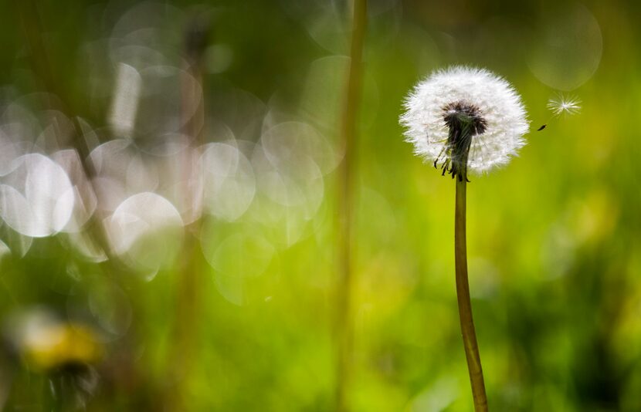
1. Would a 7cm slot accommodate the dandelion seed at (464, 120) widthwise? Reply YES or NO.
YES
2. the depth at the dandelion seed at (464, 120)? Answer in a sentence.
It's about 35.3cm away.
